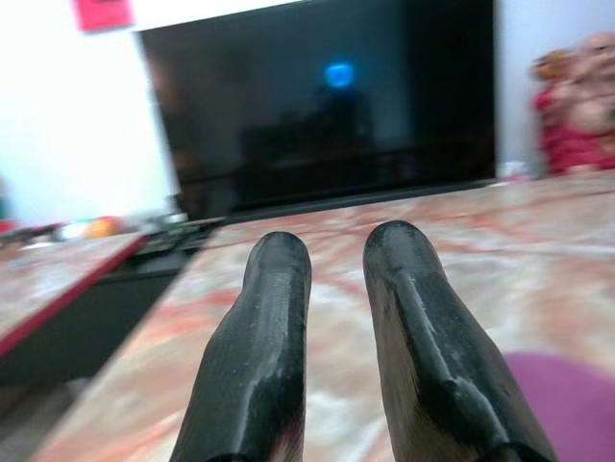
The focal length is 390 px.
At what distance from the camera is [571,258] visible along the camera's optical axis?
45.6 centimetres

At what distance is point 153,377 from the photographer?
0.362 meters

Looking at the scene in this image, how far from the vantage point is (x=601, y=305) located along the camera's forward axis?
360 mm

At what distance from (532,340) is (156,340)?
373mm

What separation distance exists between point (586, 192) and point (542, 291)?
502 mm

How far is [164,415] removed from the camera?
0.311m

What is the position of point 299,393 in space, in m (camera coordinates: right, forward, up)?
(-0.002, 0.060, -0.025)

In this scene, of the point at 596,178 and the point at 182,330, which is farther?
the point at 596,178

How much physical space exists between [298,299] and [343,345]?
1.008 ft

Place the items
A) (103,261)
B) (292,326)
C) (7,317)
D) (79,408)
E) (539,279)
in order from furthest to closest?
1. (103,261)
2. (7,317)
3. (539,279)
4. (79,408)
5. (292,326)

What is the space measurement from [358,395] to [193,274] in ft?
1.229

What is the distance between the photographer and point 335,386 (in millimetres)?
313

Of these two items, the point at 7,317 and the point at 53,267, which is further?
the point at 53,267

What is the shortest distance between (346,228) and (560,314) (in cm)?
40.0

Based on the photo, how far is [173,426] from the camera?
29.8cm

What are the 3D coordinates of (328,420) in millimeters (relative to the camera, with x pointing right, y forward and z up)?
(13, 280, -137)

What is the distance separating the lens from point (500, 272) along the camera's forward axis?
44.9 centimetres

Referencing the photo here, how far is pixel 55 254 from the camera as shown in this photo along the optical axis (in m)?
0.850

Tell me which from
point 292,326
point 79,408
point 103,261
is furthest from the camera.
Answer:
point 103,261

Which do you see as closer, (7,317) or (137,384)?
(137,384)

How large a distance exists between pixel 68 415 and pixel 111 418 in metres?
0.045

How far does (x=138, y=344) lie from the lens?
42.4 cm

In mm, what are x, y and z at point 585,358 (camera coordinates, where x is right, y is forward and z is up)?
(211, 295, -98)
